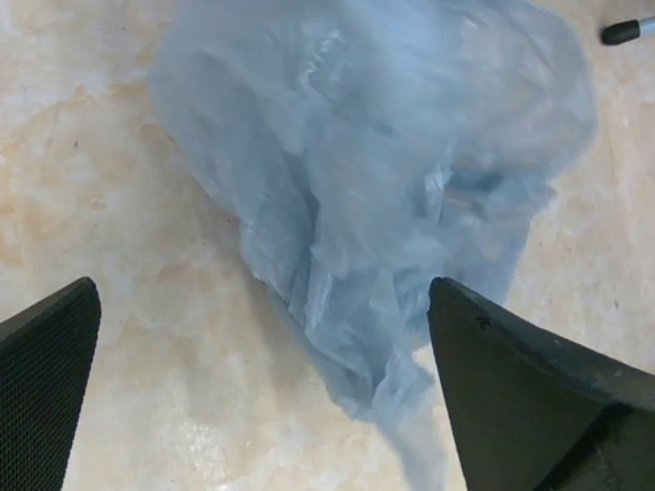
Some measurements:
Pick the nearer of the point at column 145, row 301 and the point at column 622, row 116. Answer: The point at column 145, row 301
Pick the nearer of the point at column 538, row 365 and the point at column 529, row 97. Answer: The point at column 538, row 365
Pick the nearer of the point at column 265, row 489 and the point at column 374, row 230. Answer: The point at column 374, row 230
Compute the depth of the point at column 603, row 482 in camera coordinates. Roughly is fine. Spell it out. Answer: Eight centimetres
